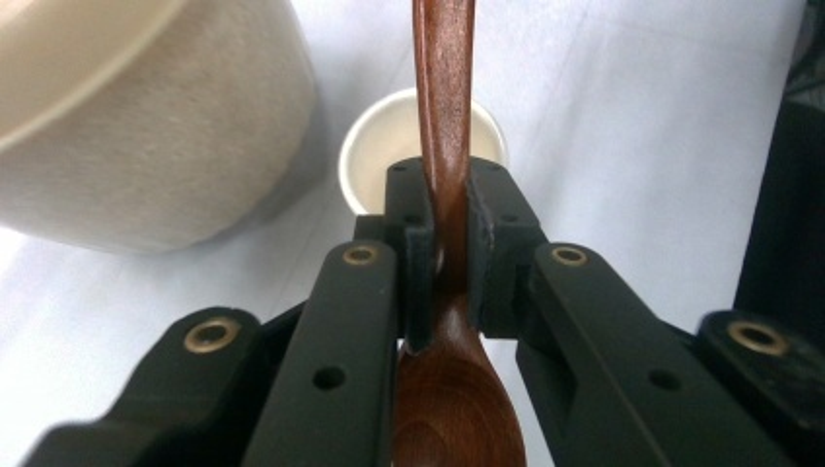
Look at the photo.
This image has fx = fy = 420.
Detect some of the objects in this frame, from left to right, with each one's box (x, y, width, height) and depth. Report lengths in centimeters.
- beige ceramic pot: [0, 0, 315, 251], 13.4 cm
- white cup: [339, 88, 169, 126], 18.0 cm

